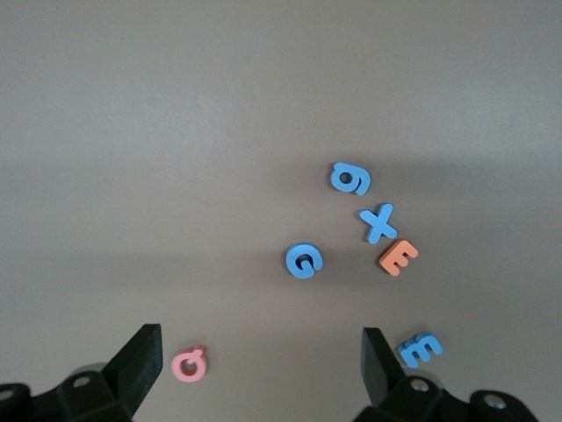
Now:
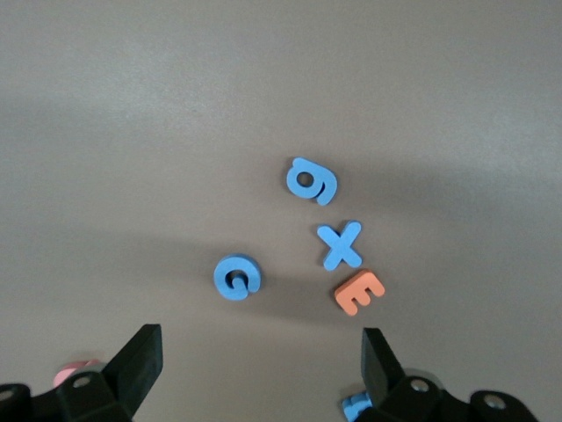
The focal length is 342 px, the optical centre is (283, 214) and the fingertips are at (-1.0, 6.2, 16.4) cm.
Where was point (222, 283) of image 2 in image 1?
[294, 267]
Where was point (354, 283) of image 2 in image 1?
[393, 250]
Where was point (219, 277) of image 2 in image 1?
[291, 262]
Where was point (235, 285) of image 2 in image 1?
[304, 266]
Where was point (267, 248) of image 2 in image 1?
[323, 234]
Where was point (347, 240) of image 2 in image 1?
[383, 218]
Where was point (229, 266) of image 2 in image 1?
[297, 253]
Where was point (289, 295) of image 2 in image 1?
[345, 268]
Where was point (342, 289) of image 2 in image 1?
[385, 257]
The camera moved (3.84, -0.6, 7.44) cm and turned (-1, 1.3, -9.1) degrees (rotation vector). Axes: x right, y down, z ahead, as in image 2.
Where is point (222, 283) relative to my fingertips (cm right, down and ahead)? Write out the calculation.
Match in image 1: (294, 267)
Lens distortion: small
Corrected for the turn = (294, 267) rotated by (1, -1.3, 9.1) degrees = (278, 261)
Parallax in x = 278 − 222 = 56 px
Pixels from centre = 278 − 283 = -5 px
Depth = (focal length × move right − pixels from centre × move ahead) ÷ parallax = (342 × 3.84 − (-5) × 7.44) ÷ 56 = (1313.28 − (-37.2)) ÷ 56 = 1350.48 ÷ 56 = 24.1 cm
Right of the camera = (x − centre x) × depth ÷ focal length = (222 − 283) × 24.1 ÷ 342 = -4.3 cm
Down from the camera = (y − centre y) × depth ÷ focal length = (283 − 214) × 24.1 ÷ 342 = 4.9 cm
From the fingertips = (right, down, depth) − fingertips = (-4.3, 4.9, 24.1) − (-1.0, 6.2, 16.4) = (-3.3, -1.3, 7.7) cm
Is that point where the fingertips would close? no
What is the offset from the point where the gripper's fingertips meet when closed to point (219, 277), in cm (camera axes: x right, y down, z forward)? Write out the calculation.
Match in image 1: (291, 262)
Lens distortion: small
Corrected for the turn = (291, 262) rotated by (1, -1.3, 9.1) degrees = (276, 256)
Parallax in x = 276 − 219 = 57 px
Pixels from centre = 276 − 283 = -7 px
Depth = (focal length × move right − pixels from centre × move ahead) ÷ parallax = (342 × 3.84 − (-7) × 7.44) ÷ 57 = (1313.28 − (-52.08)) ÷ 57 = 1365.36 ÷ 57 = 24.0 cm
Right of the camera = (x − centre x) × depth ÷ focal length = (219 − 283) × 24.0 ÷ 342 = -4.5 cm
Down from the camera = (y − centre y) × depth ÷ focal length = (277 − 214) × 24.0 ÷ 342 = 4.4 cm
From the fingertips = (right, down, depth) − fingertips = (-4.5, 4.4, 24.0) − (-1.0, 6.2, 16.4) = (-3.5, -1.8, 7.6) cm
Is that point where the fingertips would close? no
